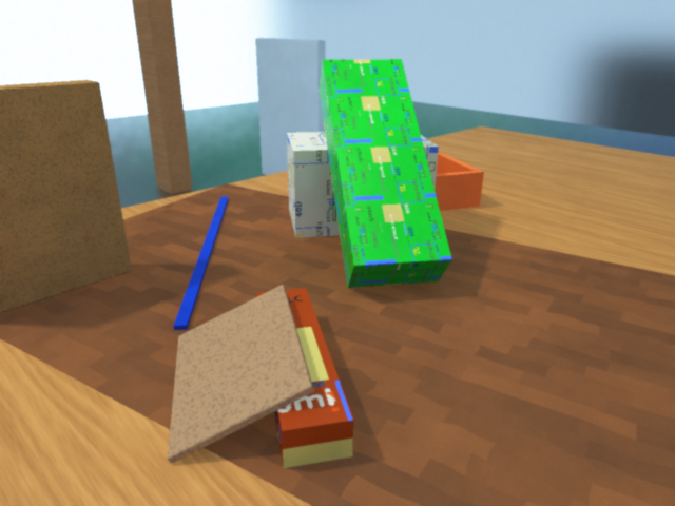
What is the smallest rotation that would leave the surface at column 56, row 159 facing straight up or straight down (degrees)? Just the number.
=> 90
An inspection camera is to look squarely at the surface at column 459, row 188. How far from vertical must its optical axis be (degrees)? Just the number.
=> 90
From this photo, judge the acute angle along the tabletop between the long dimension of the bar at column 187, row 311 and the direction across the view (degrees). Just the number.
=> 85
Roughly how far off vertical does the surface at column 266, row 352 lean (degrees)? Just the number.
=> 66
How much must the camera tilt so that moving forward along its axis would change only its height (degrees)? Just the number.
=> 66
